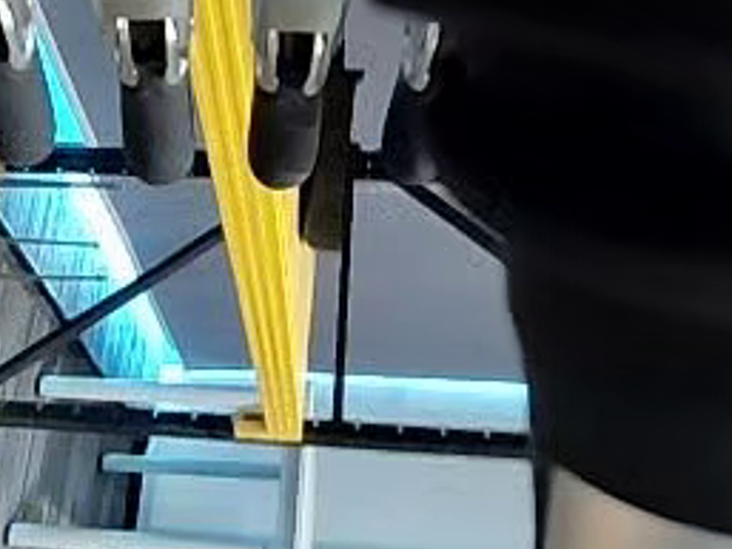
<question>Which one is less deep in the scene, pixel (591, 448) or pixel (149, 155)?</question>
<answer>pixel (591, 448)</answer>
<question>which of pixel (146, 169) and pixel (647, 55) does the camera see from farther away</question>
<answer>pixel (146, 169)</answer>
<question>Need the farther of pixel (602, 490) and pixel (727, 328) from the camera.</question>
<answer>pixel (602, 490)</answer>
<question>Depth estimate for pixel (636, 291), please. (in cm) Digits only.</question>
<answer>6.8</answer>
